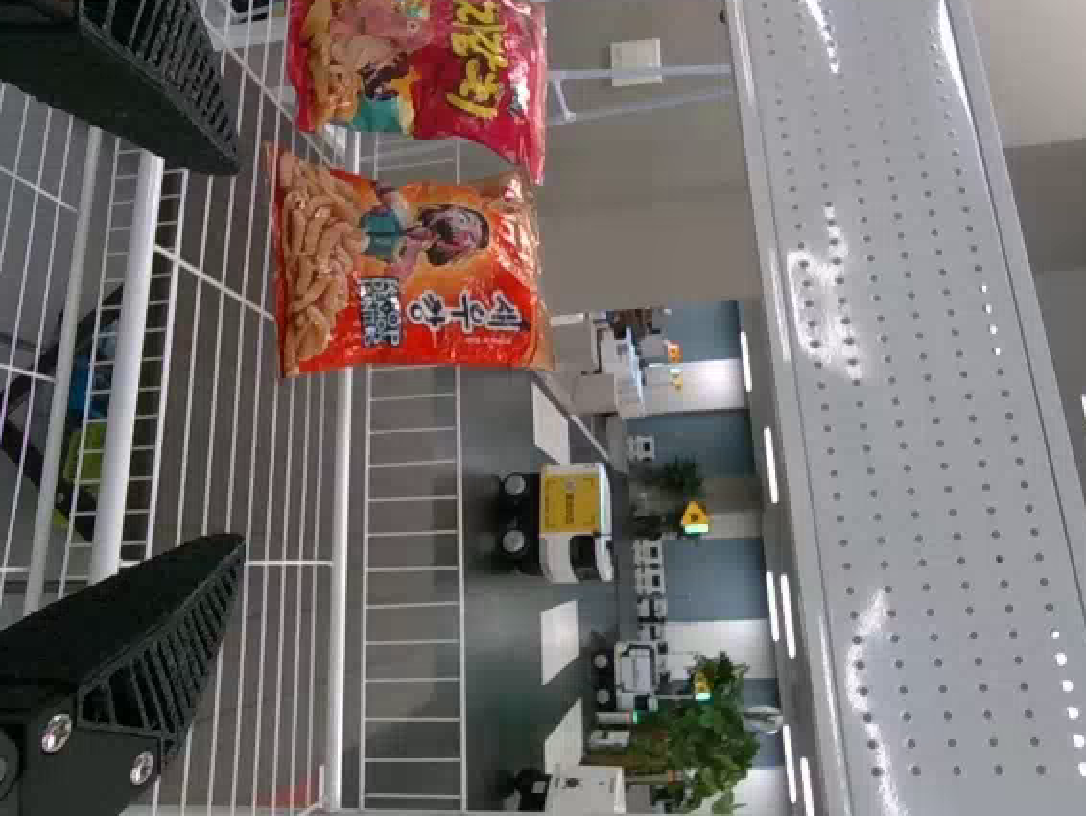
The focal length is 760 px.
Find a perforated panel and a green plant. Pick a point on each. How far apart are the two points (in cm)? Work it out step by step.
Perforated panel: pixel (952, 375), depth ≈ 54.3 cm
Green plant: pixel (693, 740), depth ≈ 692.7 cm
Offset across the image ≈ 375.5 cm
Depth offset = 692.7 − 54.3 = 638.4 cm
Distance = √(offset across the image² + depth offset²) = √(375.5² + 638.4²) = 740.6 cm
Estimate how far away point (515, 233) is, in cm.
59.7
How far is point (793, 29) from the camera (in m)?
0.64
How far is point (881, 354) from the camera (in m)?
0.56
